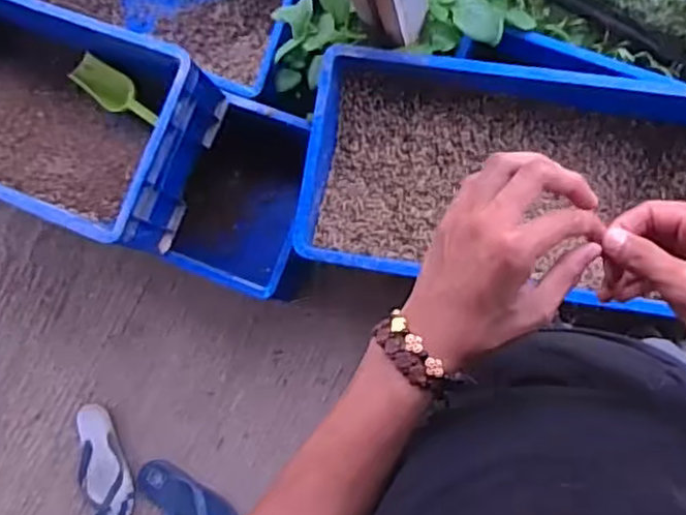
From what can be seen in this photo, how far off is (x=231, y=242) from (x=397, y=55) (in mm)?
612

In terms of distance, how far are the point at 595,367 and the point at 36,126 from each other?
3.839ft

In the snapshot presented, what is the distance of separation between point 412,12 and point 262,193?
601 mm

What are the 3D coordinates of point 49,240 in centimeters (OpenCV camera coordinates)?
(-64.4, -3.6, 156.3)

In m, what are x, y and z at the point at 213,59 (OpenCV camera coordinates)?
(-0.270, -0.415, 1.481)

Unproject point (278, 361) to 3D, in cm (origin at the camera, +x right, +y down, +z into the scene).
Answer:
(-13.5, 22.1, 147.5)

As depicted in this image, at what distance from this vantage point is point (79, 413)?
1515mm

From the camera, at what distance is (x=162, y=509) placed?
148.2 cm

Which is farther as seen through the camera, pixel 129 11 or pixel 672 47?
pixel 129 11

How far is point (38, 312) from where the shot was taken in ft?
5.133

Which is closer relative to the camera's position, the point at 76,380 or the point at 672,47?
the point at 672,47

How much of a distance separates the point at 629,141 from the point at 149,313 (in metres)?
1.017

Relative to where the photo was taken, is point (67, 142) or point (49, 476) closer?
point (67, 142)

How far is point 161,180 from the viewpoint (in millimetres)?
1174

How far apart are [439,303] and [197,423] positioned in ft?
3.883

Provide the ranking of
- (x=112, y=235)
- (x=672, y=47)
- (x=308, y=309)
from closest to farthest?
(x=112, y=235), (x=672, y=47), (x=308, y=309)

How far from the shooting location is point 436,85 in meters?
1.121

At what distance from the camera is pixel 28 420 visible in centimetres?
154.1

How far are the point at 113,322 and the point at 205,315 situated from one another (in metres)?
0.217

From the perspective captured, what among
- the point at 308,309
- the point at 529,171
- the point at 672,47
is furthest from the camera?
the point at 308,309

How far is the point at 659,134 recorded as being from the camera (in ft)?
3.671

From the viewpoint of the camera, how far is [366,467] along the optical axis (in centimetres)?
40.2

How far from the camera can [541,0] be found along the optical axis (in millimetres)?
1257
